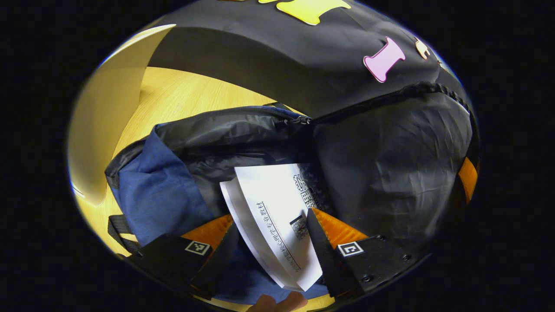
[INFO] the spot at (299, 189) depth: 153 mm
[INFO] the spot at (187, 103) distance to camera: 215 mm
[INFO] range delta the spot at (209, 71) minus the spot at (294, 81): -89 mm
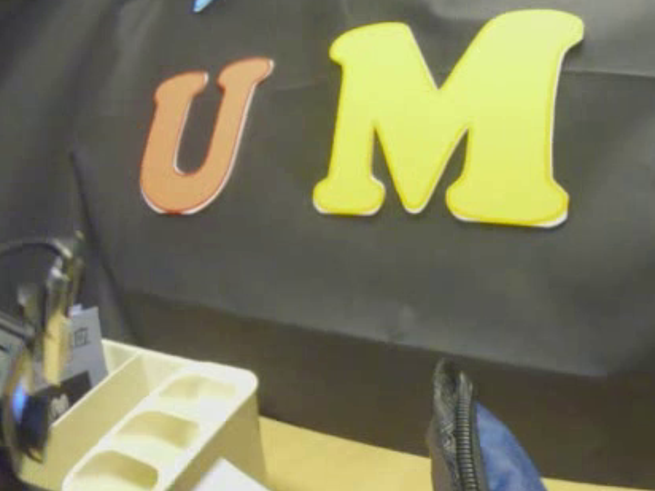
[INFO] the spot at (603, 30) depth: 523 mm
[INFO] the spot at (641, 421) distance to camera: 473 mm
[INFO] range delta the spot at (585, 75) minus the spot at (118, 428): 90 mm
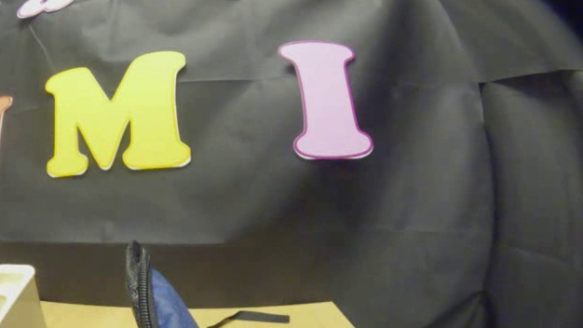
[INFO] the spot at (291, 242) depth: 626 mm
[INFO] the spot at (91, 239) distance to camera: 545 mm
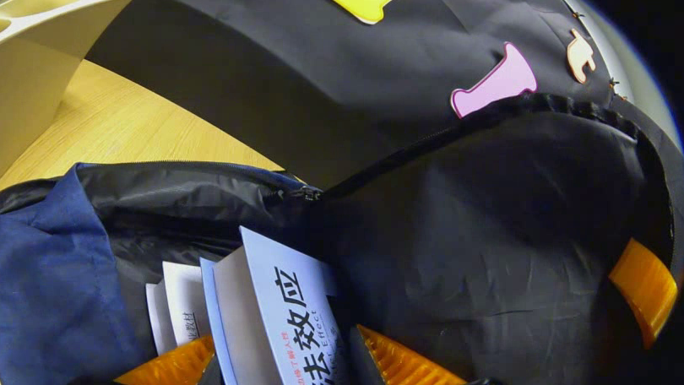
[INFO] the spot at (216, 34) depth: 311 mm
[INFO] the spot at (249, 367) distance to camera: 86 mm
